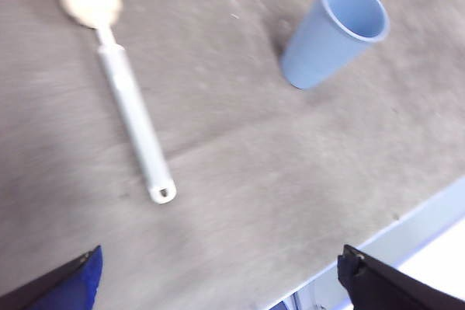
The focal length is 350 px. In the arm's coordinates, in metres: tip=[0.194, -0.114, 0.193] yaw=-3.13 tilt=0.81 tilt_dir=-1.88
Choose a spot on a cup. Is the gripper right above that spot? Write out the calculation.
Cup: at (338, 29)
Going straight down, the gripper lands at: (151, 302)
Offset right in the image ≈ 0.143 m
Offset up in the image ≈ 0.242 m
Image right, in the arm's axes = (cos(yaw), sin(yaw)) = (cos(-3.13), sin(-3.13)) = (-1.000, -0.012)
Image up, in the arm's axes = (-sin(yaw), cos(yaw)) = (0.012, -1.000)
Move = offset right * image right + offset up * image up = 0.143 * (-1.000, -0.012) + 0.242 * (0.012, -1.000) = (-0.140, -0.244) m
Goal = tip + move = (0.194, -0.114) + (-0.140, -0.244) = (0.054, -0.358) m
Length of the move = sqrt((-0.140)^2 + (-0.244)^2) = 0.281 m
Lined up (within 0.02 m)? 0.281 >= 0.02, so no
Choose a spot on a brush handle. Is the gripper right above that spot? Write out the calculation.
Brush handle: at (162, 189)
Going straight down, the gripper lands at: (151, 302)
Offset right in the image ≈ 0.002 m
Offset up in the image ≈ 0.100 m
Image right, in the arm's axes = (cos(yaw), sin(yaw)) = (cos(-3.13), sin(-3.13)) = (-1.000, -0.012)
Image up, in the arm's axes = (-sin(yaw), cos(yaw)) = (0.012, -1.000)
Move = offset right * image right + offset up * image up = 0.002 * (-1.000, -0.012) + 0.100 * (0.012, -1.000) = (-0.001, -0.100) m
Goal = tip + move = (0.194, -0.114) + (-0.001, -0.100) = (0.193, -0.214) m
Length of the move = sqrt((-0.001)^2 + (-0.100)^2) = 0.100 m
Lined up (within 0.02 m)? 0.100 >= 0.02, so no
